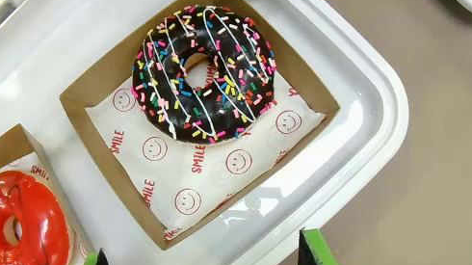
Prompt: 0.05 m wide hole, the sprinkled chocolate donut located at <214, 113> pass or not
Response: No.

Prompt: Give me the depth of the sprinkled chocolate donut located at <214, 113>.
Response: Around 0.210 m.

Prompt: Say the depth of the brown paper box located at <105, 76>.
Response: Around 0.242 m.

